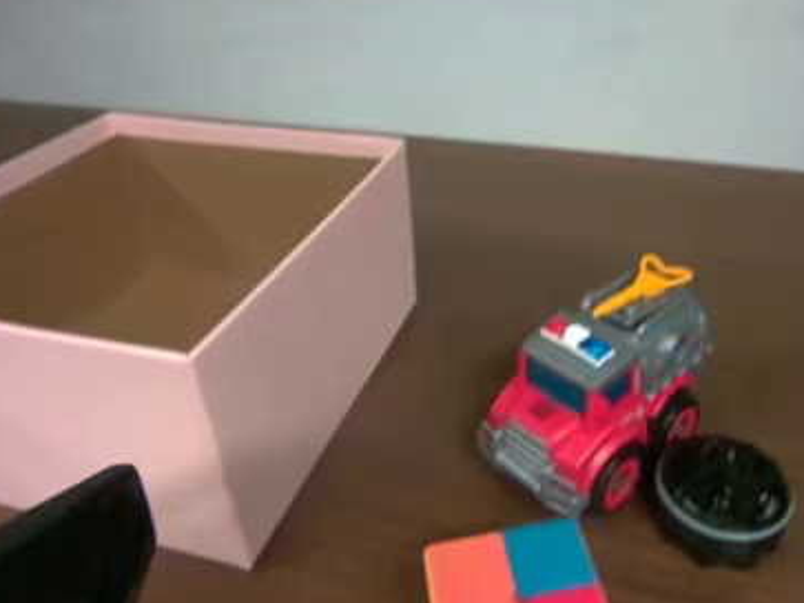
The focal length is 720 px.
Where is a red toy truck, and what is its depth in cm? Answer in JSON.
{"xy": [596, 400], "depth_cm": 27.0}
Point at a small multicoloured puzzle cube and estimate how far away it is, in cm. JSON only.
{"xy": [512, 579], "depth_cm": 21.4}
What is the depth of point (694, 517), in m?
0.27
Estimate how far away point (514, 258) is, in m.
0.47
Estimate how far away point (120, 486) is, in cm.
8.8
